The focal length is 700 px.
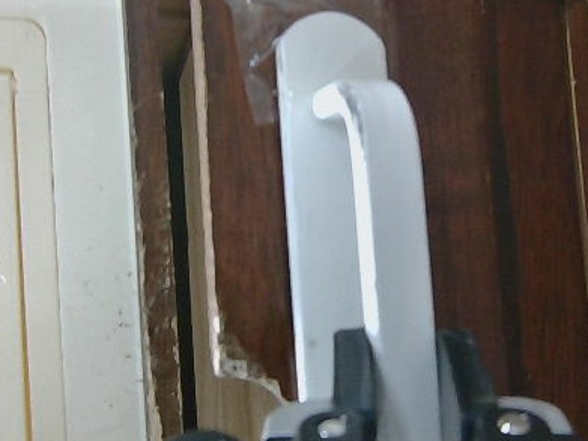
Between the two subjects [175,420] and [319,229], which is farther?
[175,420]

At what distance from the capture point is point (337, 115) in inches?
6.43

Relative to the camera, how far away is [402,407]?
0.143 metres

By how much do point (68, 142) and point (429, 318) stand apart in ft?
0.550

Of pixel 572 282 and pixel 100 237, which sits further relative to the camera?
pixel 572 282

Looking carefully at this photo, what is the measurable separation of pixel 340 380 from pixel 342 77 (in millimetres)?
82

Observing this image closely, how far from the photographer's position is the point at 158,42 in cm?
26.5

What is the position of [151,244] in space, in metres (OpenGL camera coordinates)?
(-0.052, -0.009, -0.262)

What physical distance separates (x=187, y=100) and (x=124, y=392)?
109 mm

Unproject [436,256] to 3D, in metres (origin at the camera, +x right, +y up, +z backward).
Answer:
(0.039, -0.010, -0.191)

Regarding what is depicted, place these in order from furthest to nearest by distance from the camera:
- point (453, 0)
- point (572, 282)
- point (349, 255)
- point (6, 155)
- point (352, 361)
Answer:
point (572, 282)
point (6, 155)
point (453, 0)
point (349, 255)
point (352, 361)

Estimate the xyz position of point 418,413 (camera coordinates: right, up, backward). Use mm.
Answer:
(26, -39, -144)

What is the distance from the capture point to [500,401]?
0.117 meters

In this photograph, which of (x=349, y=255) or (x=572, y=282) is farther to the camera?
(x=572, y=282)

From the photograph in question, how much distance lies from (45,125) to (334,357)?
0.551 ft

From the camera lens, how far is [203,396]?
0.862 feet

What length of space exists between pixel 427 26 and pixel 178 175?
115 millimetres

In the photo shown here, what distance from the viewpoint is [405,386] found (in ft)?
0.472

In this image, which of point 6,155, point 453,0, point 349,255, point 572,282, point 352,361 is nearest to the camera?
point 352,361

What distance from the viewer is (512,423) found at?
10.9 centimetres

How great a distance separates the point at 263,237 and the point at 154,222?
95 mm

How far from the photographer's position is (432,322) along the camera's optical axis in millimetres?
147

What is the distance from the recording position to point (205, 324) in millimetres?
254
